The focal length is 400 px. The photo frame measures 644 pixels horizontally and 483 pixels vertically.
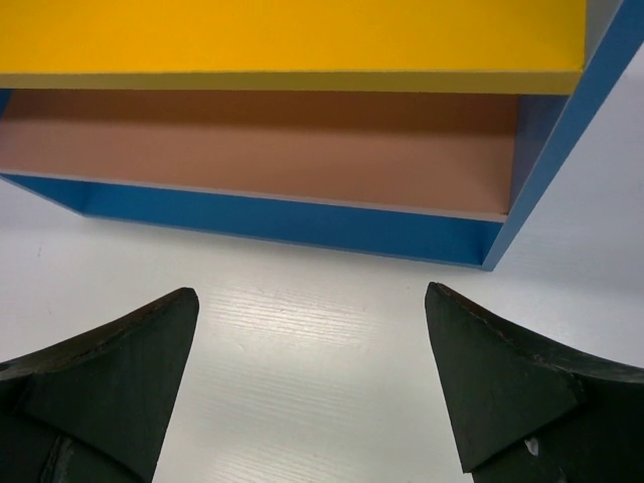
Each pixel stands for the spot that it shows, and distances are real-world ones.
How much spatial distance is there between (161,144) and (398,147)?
0.660ft

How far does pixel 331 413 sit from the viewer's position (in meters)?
0.371

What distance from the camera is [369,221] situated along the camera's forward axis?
0.412 meters

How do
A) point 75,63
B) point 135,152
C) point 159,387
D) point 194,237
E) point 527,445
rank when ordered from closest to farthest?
point 527,445 → point 159,387 → point 75,63 → point 135,152 → point 194,237

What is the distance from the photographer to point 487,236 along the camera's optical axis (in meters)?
0.350

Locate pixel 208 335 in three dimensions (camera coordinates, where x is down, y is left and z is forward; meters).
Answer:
(0.097, 0.123, 0.424)

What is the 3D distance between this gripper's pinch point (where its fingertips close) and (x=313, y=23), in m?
0.115

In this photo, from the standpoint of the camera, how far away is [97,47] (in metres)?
0.197

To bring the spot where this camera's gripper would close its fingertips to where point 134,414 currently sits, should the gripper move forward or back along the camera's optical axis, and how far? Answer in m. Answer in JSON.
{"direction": "back", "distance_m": 0.048}

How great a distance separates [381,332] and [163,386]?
0.289 meters

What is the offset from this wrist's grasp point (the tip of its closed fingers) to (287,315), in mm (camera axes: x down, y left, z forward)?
(54, 33, 262)

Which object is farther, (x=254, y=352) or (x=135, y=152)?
(x=254, y=352)

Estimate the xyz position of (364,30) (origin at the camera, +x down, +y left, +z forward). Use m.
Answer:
(-0.087, -0.017, 0.161)

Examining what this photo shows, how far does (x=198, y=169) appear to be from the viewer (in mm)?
322

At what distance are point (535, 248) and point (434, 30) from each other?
0.285 m

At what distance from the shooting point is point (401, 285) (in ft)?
1.292

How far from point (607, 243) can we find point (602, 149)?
9.7 centimetres

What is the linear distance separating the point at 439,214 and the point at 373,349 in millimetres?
166

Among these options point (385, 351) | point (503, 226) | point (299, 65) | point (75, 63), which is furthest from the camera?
point (385, 351)

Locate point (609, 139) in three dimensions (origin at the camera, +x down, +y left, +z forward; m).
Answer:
(-0.104, -0.282, 0.389)

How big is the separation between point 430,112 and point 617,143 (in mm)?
232

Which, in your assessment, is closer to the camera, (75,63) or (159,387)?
(159,387)

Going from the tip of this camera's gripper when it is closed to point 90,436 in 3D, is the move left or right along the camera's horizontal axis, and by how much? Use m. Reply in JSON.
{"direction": "left", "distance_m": 0.044}

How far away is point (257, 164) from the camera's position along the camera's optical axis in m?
0.310

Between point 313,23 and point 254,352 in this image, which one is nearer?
point 313,23

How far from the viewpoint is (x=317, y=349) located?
0.393 metres

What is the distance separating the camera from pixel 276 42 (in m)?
0.170
